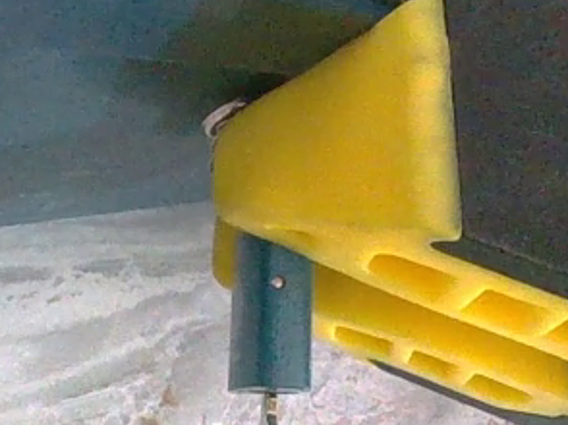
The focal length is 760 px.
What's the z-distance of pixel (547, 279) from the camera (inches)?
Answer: 3.5 inches
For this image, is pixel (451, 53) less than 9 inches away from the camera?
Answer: yes
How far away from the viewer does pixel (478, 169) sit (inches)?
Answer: 3.6 inches
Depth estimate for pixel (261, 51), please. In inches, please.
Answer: 3.8 inches
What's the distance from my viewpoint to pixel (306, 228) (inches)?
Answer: 4.0 inches
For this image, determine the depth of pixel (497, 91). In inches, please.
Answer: 3.8 inches
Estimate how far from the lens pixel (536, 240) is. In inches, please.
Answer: 3.5 inches
